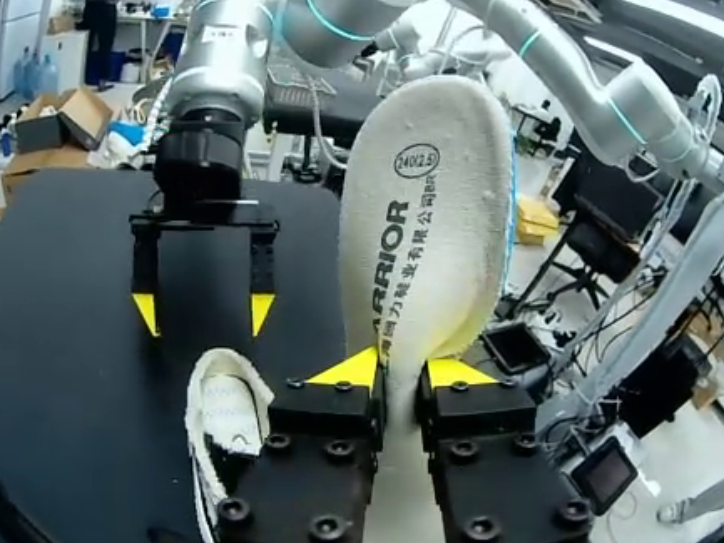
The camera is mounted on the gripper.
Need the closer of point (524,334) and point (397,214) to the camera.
Looks like point (397,214).
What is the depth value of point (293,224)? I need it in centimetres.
Estimated at 61.8 cm.
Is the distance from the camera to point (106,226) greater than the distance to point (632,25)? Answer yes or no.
No.
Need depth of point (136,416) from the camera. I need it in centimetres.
28.3 cm or so.
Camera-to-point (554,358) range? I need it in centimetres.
Roughly 114.8 cm.
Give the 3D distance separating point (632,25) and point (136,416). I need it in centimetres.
It comes to 552.1 cm.
